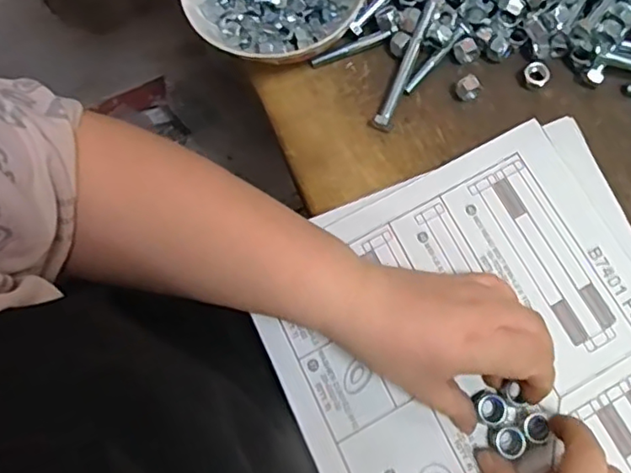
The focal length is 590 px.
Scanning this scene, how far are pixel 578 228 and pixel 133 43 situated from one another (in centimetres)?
85.0

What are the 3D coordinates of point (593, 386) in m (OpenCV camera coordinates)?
(0.166, 0.088, 0.349)

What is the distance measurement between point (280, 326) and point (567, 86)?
0.858ft

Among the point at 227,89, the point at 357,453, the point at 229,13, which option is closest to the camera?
the point at 357,453

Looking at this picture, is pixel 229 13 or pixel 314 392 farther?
pixel 229 13

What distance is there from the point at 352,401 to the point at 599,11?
30.7 centimetres

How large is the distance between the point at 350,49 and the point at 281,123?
0.255 feet

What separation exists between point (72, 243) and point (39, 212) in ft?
0.127

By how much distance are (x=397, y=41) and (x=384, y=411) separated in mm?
253

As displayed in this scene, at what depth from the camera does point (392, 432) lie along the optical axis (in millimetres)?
362

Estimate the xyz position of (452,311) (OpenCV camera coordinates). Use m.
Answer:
(0.072, 0.037, 0.308)

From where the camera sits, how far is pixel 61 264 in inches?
12.32

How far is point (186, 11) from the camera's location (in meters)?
0.419

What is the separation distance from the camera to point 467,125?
1.361 ft

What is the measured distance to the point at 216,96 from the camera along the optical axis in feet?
3.692

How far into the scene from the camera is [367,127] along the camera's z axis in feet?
1.388

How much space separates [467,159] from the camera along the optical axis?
38.7 cm

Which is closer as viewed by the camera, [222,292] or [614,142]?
[222,292]

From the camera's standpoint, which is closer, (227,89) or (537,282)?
(537,282)

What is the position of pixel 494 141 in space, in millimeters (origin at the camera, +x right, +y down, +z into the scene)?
(123, -65, 386)

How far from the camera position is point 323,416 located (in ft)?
1.211

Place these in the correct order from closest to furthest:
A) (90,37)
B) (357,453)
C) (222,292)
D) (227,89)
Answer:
(222,292) → (357,453) → (90,37) → (227,89)

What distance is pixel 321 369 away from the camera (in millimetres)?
375
